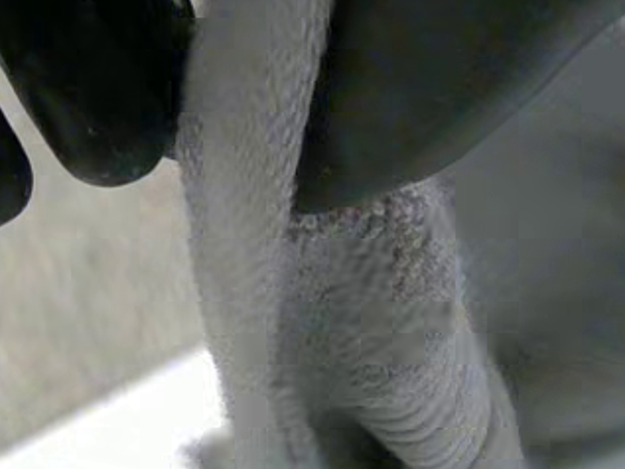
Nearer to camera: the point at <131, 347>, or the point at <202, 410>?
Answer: the point at <202, 410>
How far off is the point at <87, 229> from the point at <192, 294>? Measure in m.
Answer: roughly 0.093 m
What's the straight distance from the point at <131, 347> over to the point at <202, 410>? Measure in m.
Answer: roughly 0.110 m
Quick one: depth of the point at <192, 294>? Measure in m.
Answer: roughly 0.577 m
